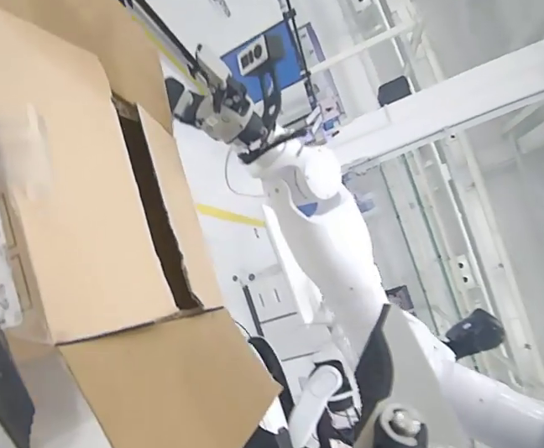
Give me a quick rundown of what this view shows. A big brown carton with its flaps partly open fills the left side, and a white robot arm with a dark gripper reaches up beside it. The view is tilted, with a pale floor marked by a yellow line, plus white frames and clear panels behind the arm.
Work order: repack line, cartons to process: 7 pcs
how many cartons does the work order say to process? 7 pcs
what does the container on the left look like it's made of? Corrugated cardboard, by the look of it.
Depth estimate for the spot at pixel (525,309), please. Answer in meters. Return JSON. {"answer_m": 6.60}
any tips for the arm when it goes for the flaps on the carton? Grip a flap edge gently, don't crush it.
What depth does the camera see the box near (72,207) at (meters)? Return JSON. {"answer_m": 0.25}
